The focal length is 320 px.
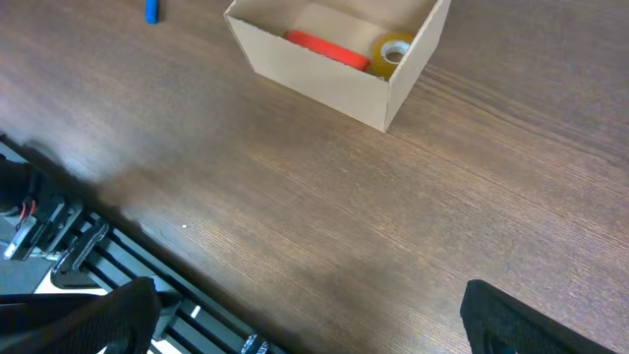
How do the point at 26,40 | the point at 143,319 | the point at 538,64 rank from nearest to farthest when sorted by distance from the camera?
the point at 143,319 → the point at 538,64 → the point at 26,40

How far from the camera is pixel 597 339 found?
27.8 cm

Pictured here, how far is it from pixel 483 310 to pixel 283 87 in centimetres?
36.9

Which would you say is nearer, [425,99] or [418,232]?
[418,232]

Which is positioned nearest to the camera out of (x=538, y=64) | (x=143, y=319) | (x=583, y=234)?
(x=143, y=319)

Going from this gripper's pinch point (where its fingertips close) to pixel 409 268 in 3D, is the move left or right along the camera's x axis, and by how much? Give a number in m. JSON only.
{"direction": "right", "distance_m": 0.099}

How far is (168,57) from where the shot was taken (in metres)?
0.461

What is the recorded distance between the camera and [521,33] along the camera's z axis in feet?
1.235

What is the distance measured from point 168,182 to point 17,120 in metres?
0.288

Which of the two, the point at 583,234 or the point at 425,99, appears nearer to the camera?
the point at 583,234

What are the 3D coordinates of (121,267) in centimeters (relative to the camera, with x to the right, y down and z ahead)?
(-21.8, 10.5, 36.2)

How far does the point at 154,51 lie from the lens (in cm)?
46.8

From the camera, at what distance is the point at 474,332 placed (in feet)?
0.291

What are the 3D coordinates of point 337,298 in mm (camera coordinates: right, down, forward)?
(27, 125, 326)

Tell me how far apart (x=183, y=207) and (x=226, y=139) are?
0.326ft

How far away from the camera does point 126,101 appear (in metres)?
0.450

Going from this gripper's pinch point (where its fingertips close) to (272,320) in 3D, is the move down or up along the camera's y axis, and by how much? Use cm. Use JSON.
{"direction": "down", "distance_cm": 11.5}

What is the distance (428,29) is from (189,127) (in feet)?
1.001

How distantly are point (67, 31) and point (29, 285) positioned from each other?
0.394m

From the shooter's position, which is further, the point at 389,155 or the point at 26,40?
the point at 26,40

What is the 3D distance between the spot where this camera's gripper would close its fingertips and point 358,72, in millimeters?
237

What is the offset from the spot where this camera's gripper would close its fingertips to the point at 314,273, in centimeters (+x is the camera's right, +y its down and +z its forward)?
(0.4, 6.9, 24.2)

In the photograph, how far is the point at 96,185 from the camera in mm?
416

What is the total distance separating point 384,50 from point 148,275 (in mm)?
380

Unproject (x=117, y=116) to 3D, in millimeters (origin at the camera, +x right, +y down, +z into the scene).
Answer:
(-273, -83, 445)

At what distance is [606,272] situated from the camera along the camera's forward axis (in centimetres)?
29.1

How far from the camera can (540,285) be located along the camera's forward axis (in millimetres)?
297
